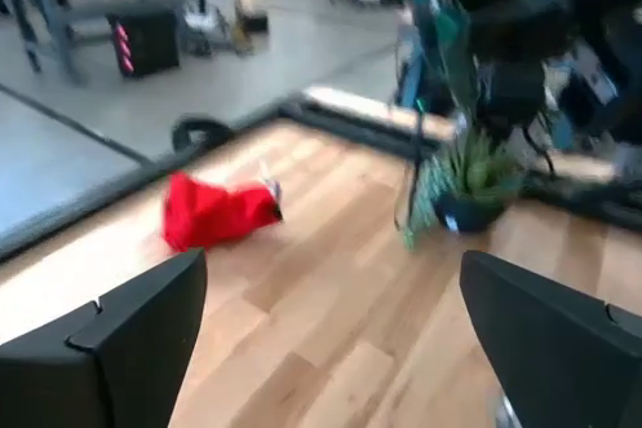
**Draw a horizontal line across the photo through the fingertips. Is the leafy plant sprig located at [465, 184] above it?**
yes

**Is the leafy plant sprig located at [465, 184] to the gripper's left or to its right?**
right

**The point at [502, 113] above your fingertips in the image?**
yes

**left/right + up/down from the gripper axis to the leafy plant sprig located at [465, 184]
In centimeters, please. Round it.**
19 centimeters right; 10 centimeters down

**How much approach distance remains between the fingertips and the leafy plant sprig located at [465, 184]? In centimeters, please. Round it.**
approximately 38 centimeters

